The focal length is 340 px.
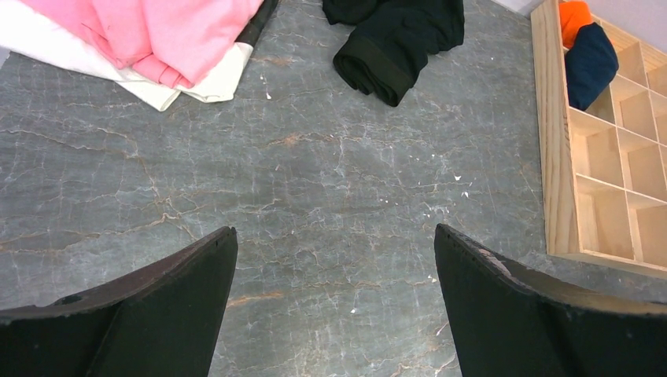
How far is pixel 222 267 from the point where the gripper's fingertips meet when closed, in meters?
0.048

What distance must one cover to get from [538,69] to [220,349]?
62.6 centimetres

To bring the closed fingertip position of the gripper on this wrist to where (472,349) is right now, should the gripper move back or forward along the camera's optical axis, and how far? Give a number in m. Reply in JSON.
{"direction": "back", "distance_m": 0.043}

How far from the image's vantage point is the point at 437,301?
40.3cm

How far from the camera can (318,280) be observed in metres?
0.358

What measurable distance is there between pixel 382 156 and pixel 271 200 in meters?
0.150

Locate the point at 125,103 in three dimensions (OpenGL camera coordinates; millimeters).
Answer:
(-209, 85, -330)

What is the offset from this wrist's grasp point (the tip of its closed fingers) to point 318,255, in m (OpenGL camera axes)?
(-0.020, -0.052, -0.215)

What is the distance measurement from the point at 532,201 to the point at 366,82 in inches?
11.95

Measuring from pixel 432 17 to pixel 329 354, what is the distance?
0.453 meters

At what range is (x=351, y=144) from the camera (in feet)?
1.351

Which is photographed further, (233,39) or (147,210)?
(233,39)

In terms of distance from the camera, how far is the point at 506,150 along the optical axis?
0.507m

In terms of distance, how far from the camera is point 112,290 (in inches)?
3.12

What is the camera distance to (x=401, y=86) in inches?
16.86

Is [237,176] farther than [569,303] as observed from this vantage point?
Yes

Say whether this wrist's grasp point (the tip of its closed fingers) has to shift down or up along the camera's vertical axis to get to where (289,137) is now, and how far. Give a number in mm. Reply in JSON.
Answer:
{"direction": "up", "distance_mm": 78}

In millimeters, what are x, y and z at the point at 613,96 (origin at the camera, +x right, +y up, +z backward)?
(504, 172, -618)

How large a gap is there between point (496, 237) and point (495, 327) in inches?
16.10

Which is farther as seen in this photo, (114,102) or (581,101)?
(581,101)

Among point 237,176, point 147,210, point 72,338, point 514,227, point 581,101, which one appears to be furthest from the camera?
point 581,101

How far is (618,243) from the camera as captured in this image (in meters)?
0.500

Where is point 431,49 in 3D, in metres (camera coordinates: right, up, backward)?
(0.131, 0.198, -0.476)

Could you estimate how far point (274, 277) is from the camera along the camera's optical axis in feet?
1.124

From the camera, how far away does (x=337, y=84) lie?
42.5cm

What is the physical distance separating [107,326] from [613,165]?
2.208 feet

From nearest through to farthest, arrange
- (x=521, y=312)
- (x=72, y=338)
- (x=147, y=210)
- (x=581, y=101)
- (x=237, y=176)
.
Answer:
1. (x=72, y=338)
2. (x=521, y=312)
3. (x=147, y=210)
4. (x=237, y=176)
5. (x=581, y=101)
